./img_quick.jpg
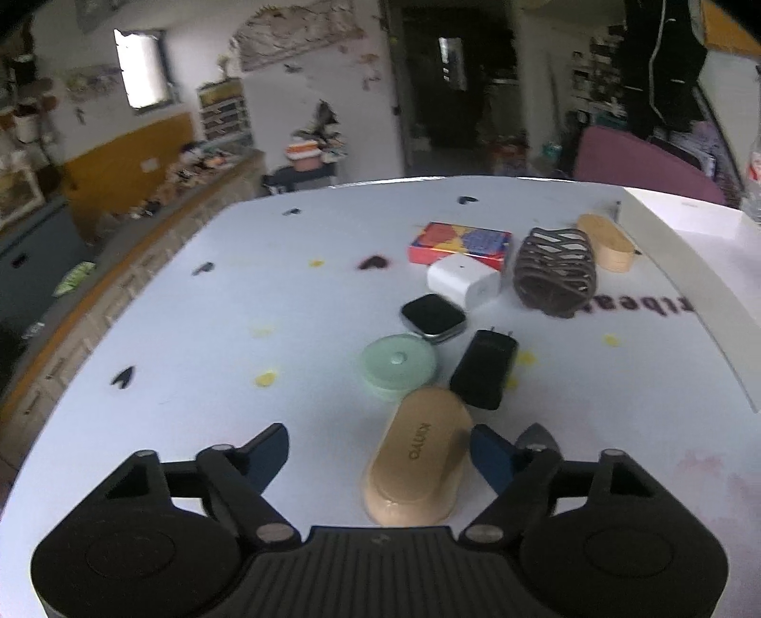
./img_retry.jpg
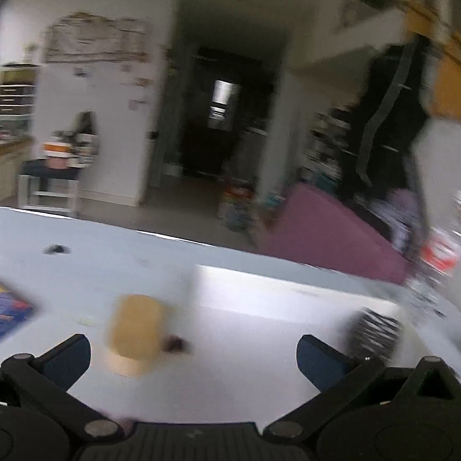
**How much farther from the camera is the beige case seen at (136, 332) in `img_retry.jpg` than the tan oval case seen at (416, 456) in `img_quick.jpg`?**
12.3 centimetres

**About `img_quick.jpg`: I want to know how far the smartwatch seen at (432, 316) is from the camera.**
about 25.2 centimetres

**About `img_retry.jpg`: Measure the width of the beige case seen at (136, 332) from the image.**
about 4.6 centimetres

